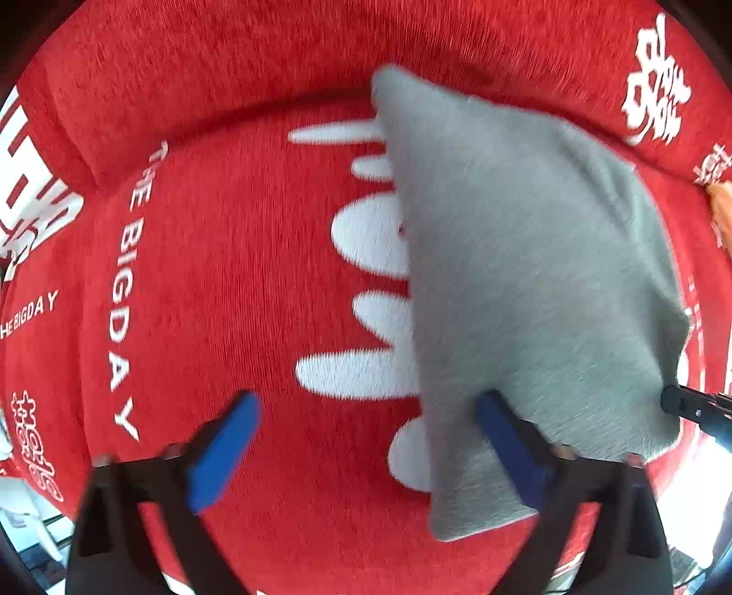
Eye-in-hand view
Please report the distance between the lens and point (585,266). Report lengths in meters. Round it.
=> I'd say 0.12 m.
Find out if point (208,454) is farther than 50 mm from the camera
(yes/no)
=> Yes
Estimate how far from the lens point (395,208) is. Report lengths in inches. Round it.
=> About 7 in from the camera.
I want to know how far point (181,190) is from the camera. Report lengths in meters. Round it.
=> I'd estimate 0.20 m.
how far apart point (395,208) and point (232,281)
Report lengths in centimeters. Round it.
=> I get 12 cm.
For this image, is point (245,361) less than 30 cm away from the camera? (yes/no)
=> Yes
